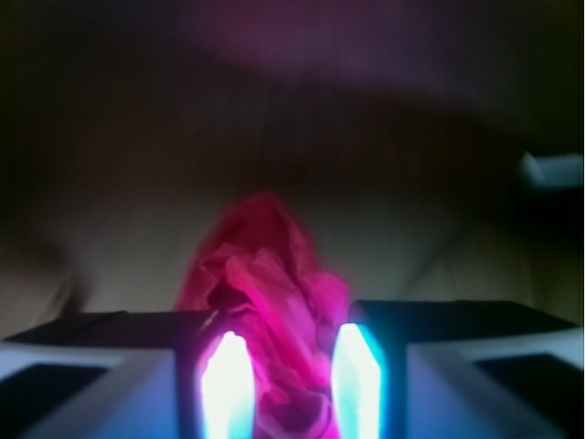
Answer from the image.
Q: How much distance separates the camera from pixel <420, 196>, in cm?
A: I'd say 10.5 centimetres.
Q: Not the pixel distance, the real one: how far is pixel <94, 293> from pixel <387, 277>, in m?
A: Roughly 0.096 metres in a straight line.
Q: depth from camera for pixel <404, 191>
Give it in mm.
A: Roughly 105 millimetres.
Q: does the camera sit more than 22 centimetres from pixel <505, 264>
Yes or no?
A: no
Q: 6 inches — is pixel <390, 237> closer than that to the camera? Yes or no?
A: yes
